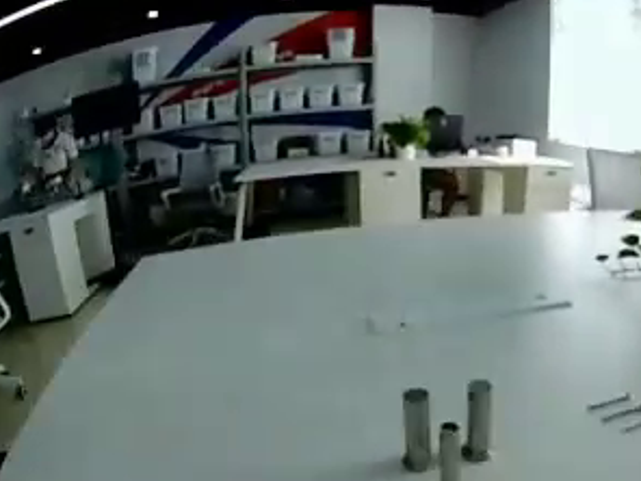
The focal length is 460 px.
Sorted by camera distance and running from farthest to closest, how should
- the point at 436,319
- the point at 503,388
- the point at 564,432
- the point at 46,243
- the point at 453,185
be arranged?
the point at 453,185 > the point at 46,243 > the point at 436,319 > the point at 503,388 > the point at 564,432

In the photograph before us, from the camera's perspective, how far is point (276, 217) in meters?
5.208

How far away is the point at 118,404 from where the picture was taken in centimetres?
45.1

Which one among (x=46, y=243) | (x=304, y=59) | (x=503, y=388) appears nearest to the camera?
(x=503, y=388)

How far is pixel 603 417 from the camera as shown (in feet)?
1.085

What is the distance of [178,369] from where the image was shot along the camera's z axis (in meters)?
0.514

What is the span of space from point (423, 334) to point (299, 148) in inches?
195.91

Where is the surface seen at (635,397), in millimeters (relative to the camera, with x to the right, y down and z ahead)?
(302, 144, 348)

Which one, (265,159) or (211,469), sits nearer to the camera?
(211,469)

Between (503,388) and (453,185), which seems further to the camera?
(453,185)

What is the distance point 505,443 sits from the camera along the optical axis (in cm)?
32.2

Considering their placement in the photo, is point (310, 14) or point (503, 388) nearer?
point (503, 388)

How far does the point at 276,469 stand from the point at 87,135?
4038mm

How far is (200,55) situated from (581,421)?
5940 mm

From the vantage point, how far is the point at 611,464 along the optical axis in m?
0.271

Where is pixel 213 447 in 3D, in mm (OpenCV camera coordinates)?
(-101, 173, 367)

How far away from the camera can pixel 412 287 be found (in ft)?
2.302

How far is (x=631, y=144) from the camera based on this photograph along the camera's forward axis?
3008 mm

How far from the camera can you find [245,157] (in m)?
5.292

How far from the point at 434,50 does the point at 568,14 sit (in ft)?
6.692

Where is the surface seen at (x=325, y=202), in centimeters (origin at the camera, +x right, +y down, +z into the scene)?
(5.4, -42.7, 519.5)

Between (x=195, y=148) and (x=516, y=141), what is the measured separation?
3572 mm

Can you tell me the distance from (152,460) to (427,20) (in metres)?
6.046
